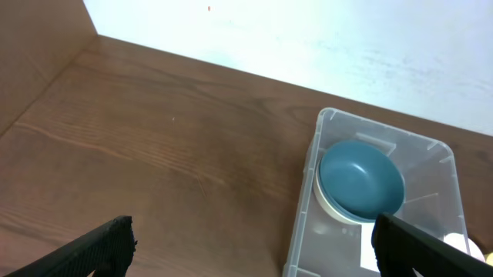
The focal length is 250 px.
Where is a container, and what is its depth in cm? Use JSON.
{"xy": [331, 250], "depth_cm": 49.4}
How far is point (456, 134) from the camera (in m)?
0.70
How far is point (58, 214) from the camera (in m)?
0.47
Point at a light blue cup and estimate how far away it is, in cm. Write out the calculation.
Location: (360, 189)
Opposite edges: (316, 182), (403, 182)
Apparent size = 403 - 316 = 87 px
True size ~ 16.8 cm
Distance = focal length * true size / apparent size = 250 * 16.8 / 87 = 48.3 cm
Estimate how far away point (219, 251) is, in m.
0.47
